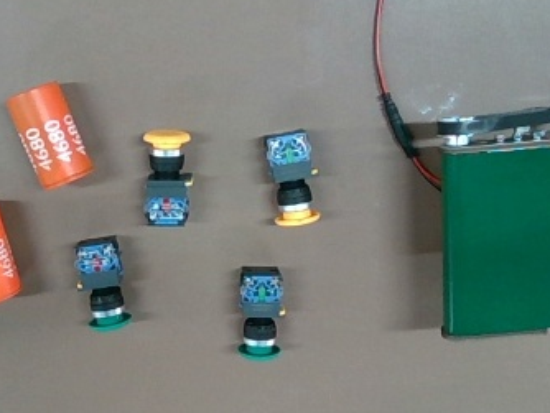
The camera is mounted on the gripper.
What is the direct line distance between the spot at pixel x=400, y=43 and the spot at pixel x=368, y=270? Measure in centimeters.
20.0

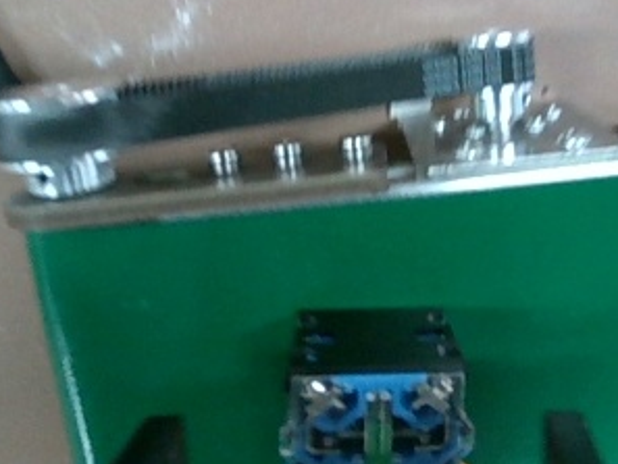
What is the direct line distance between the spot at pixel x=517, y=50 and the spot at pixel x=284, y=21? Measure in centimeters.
6.9

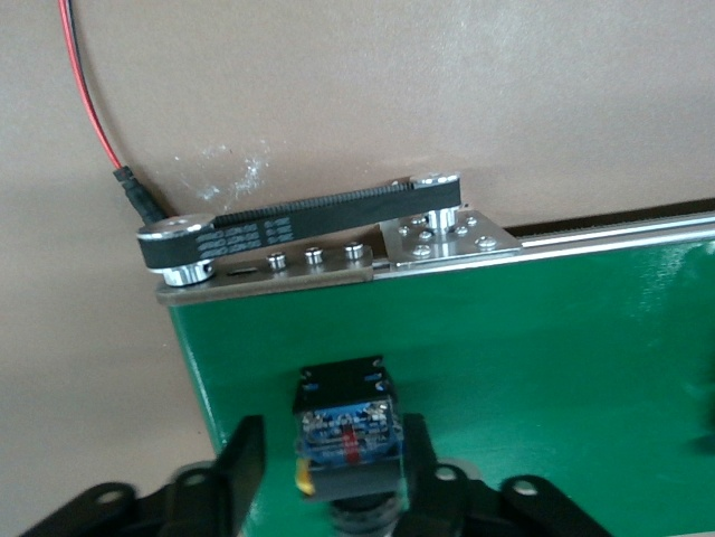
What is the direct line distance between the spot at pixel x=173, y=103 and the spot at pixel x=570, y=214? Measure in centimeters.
20.0

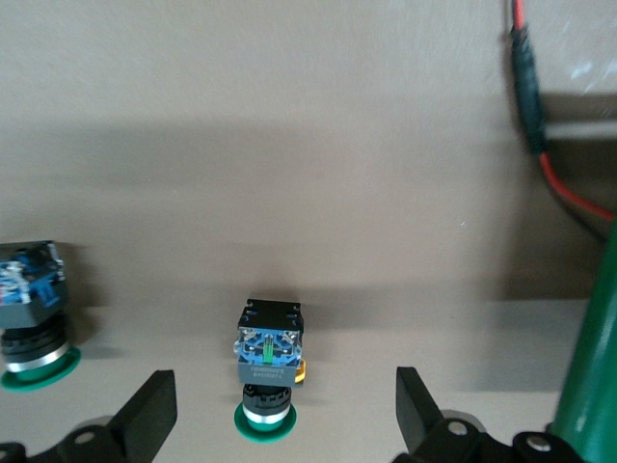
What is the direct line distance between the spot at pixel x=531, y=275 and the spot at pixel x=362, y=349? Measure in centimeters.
11.0

